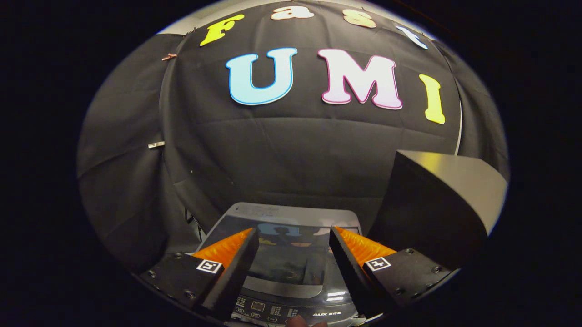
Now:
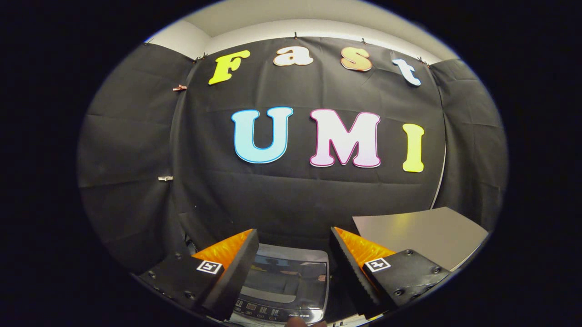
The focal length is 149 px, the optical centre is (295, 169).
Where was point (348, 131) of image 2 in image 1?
[363, 69]
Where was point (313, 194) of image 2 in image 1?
[329, 138]
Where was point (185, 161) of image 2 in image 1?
[176, 121]
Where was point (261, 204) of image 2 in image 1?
[265, 155]
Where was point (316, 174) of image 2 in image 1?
[331, 113]
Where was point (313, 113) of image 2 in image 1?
[320, 52]
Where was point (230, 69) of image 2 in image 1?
[223, 30]
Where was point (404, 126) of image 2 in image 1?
[421, 76]
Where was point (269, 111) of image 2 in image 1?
[269, 53]
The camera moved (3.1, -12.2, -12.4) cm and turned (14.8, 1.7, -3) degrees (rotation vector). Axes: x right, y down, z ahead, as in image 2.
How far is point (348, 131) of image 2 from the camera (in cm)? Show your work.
Same point in image 1: (363, 69)
Lens distortion: too large to triangulate
Depth ~ 68.0 cm
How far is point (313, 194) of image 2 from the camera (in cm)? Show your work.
Same point in image 1: (329, 138)
Lens distortion: too large to triangulate
Depth ~ 71.4 cm
